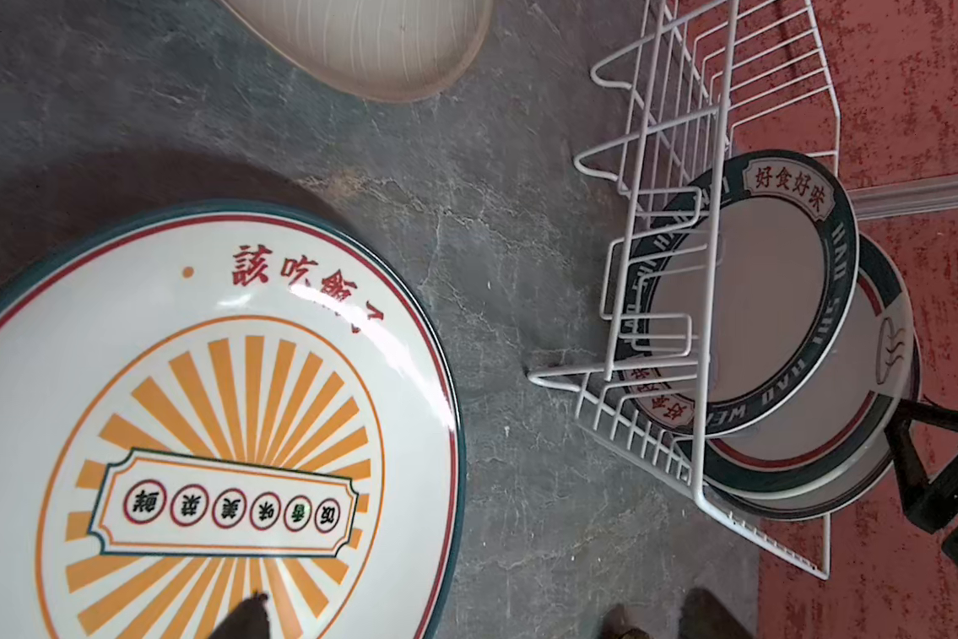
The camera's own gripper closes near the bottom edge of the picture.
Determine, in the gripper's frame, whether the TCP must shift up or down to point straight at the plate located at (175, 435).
down
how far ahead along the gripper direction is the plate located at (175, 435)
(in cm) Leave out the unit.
8.3
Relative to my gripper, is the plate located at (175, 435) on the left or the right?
left
